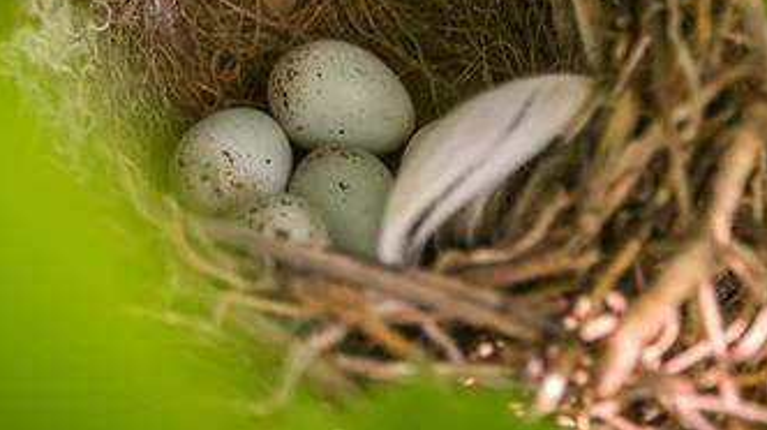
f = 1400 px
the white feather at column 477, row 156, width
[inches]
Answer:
0.4 inches
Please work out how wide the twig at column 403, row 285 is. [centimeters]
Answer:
0.3 centimeters
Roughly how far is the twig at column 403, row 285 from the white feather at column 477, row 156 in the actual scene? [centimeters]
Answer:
2.2 centimeters
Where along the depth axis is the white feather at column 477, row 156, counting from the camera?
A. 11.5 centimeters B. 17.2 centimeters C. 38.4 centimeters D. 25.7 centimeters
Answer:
B.
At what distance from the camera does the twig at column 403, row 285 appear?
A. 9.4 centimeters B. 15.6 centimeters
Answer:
B.
